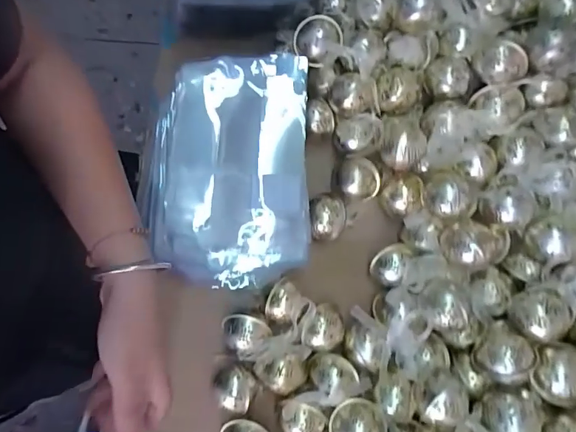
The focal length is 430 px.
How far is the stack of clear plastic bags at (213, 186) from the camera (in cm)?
54.4
